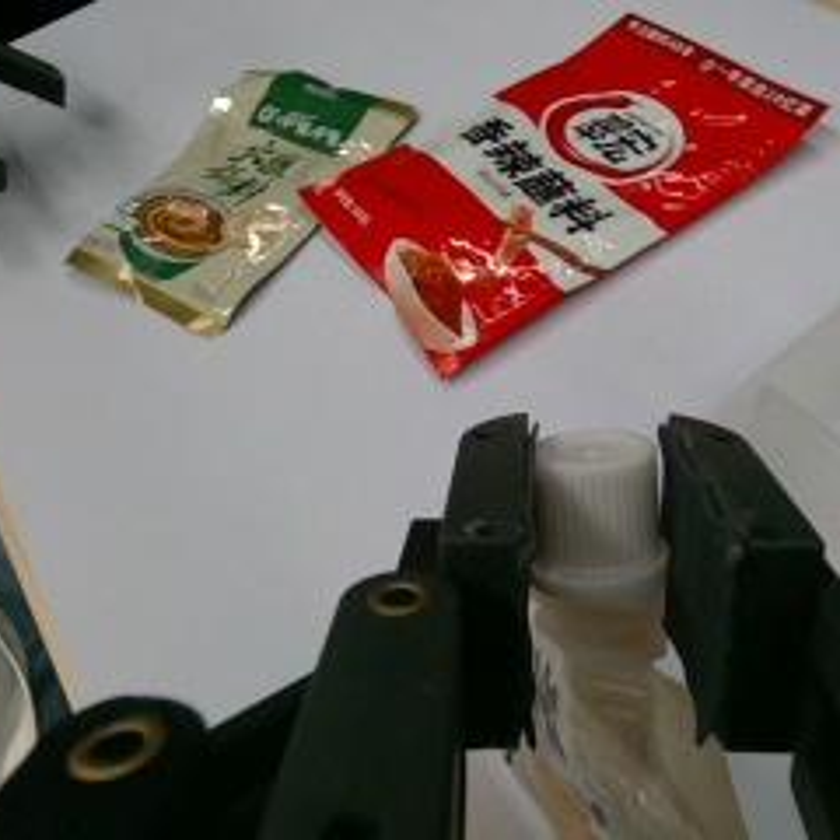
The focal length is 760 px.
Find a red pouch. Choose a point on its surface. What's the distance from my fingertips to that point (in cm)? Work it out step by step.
Where the fingertips would meet: at (581, 464), depth ≈ 11.2 cm
Red pouch: at (481, 218), depth ≈ 36.5 cm
Forward = object depth − fingertip depth = 36.5 − 11.2 = 25.3 cm
Right of the fingertips ≈ -2.8 cm
Down from the fingertips ≈ -10.3 cm
Total distance = √(forward² + right² + down²) = √(25.3² + (-2.8)² + (-10.3)²) = 27.5 cm
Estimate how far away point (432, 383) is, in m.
0.336
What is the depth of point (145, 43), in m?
0.552
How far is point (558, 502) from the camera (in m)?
0.094
